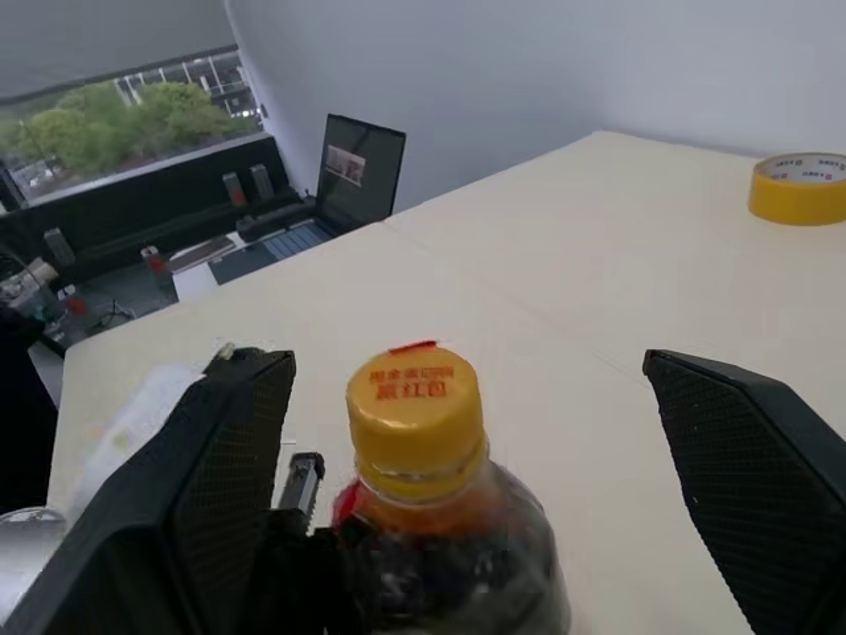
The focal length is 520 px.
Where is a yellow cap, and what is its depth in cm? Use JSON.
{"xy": [413, 400], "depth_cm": 9.2}
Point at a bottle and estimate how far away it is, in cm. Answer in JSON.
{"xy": [447, 541], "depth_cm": 10.4}
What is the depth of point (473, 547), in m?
0.106
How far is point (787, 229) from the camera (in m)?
0.469
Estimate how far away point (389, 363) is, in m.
0.102
